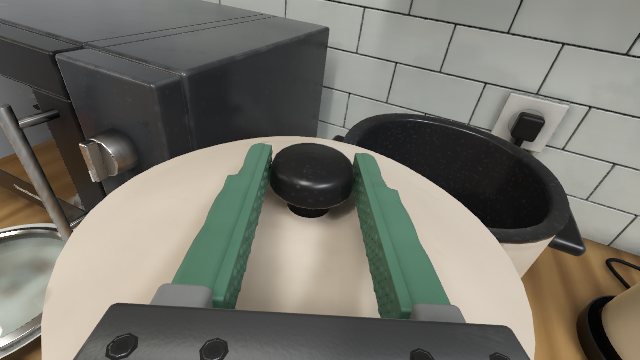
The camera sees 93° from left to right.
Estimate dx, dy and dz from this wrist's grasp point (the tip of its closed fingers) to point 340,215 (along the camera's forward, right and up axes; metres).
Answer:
(-0.007, 0.015, -0.028)

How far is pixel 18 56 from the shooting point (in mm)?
282

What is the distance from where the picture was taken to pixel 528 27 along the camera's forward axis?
1.456 feet

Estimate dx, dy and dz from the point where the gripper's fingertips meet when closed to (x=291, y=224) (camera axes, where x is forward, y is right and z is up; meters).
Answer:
(-0.016, -0.010, -0.032)

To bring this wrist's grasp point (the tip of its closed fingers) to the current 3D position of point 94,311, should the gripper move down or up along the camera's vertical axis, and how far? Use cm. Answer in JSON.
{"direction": "down", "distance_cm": 6.3}

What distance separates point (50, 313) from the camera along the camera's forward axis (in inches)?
4.99

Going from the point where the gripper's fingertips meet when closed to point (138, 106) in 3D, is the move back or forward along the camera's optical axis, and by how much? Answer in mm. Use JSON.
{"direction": "forward", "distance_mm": 81}

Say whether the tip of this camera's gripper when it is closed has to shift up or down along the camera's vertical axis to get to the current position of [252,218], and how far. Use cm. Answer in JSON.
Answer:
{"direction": "down", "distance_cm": 2.3}

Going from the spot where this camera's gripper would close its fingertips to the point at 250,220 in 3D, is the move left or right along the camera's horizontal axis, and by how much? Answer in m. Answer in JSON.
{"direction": "left", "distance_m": 0.020}

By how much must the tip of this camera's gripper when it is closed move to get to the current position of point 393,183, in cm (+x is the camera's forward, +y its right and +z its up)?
(3.8, 5.3, -1.2)

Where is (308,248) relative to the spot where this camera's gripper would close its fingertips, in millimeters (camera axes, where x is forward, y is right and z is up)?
(-26, -1, -41)

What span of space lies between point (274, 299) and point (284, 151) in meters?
0.069

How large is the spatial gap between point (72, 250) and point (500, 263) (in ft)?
0.747

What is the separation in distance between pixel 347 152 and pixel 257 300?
0.148 m

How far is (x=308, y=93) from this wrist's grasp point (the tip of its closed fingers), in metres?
0.364

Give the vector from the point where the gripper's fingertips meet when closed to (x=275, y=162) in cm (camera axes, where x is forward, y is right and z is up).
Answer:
(-2.2, -1.7, -0.1)

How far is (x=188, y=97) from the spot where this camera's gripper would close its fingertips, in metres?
0.161

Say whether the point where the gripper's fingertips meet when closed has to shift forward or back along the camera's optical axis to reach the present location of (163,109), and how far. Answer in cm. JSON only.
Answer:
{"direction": "forward", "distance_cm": 8.0}

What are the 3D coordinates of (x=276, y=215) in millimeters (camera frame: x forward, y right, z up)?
(156, -22, -18)

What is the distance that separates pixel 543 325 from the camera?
408 mm
